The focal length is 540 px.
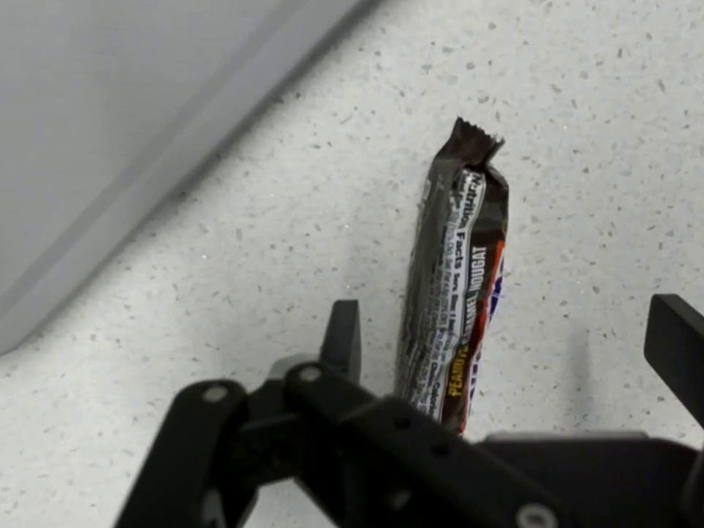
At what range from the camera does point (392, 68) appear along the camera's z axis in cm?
18.4

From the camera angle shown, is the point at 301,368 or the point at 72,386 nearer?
the point at 301,368

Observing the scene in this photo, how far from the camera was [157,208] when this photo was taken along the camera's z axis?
19.5 cm

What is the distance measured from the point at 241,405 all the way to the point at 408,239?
0.111 metres

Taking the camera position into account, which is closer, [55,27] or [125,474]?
[55,27]

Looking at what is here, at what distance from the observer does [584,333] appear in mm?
206

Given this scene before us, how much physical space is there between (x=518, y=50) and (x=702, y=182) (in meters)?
0.083

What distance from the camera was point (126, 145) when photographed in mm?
202

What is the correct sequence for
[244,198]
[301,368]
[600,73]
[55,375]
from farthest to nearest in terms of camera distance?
[55,375] → [244,198] → [600,73] → [301,368]

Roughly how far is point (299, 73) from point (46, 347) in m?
0.156

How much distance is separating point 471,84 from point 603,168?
0.185 ft

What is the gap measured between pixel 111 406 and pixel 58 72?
13.7 cm

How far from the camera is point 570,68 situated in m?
0.176

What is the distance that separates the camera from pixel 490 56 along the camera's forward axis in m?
0.179

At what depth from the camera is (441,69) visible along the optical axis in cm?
18.2

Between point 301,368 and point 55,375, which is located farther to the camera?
point 55,375

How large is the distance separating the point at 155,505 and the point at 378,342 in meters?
0.143

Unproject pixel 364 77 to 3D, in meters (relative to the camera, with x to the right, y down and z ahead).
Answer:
(0.005, -0.065, 0.187)

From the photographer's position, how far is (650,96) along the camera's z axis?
17.6cm

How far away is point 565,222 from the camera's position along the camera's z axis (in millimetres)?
193

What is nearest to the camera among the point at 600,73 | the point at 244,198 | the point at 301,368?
the point at 301,368

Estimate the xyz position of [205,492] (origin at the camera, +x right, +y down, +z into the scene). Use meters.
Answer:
(-0.022, 0.035, 0.084)

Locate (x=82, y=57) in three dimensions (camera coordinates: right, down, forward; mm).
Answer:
(-92, -71, 194)
